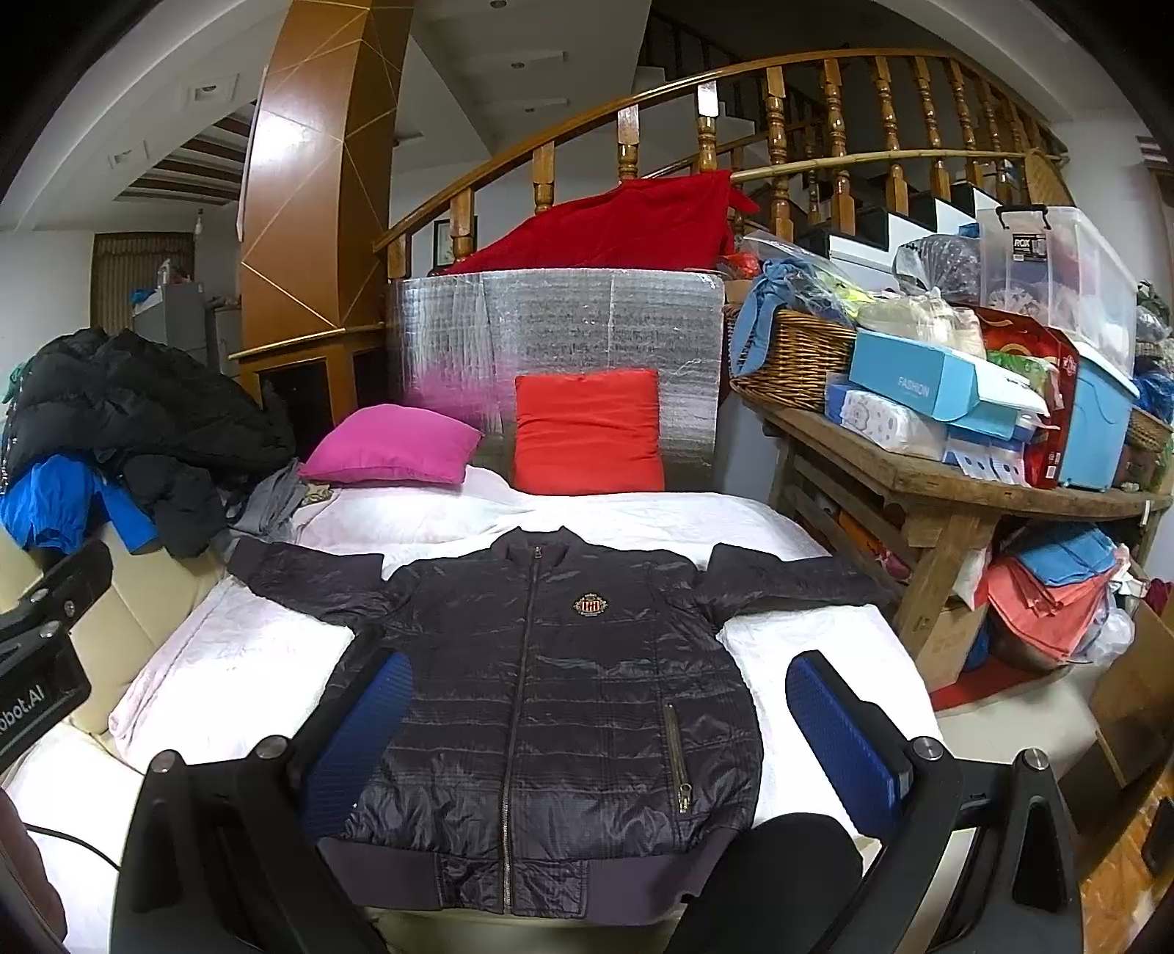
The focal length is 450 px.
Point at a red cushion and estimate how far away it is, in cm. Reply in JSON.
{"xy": [587, 429], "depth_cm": 119.0}
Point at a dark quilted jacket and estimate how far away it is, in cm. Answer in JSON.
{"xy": [558, 704], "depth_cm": 48.0}
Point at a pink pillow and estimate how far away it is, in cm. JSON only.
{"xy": [390, 443], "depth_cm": 89.8}
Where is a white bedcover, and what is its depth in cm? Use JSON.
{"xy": [243, 662], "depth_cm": 51.0}
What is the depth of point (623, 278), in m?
1.134
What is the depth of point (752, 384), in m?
0.961
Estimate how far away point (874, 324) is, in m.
0.712
